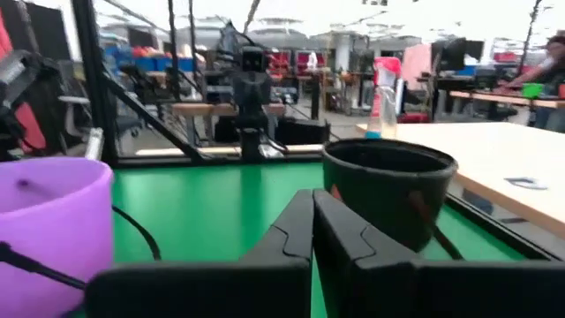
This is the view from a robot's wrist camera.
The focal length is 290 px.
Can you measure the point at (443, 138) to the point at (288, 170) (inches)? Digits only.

23.9

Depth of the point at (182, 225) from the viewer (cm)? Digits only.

45.8

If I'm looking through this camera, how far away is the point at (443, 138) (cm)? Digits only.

98.2

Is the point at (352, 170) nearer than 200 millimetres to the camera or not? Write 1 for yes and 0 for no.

0

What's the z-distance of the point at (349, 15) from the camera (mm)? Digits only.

4706

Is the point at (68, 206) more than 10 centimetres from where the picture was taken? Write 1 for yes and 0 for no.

1

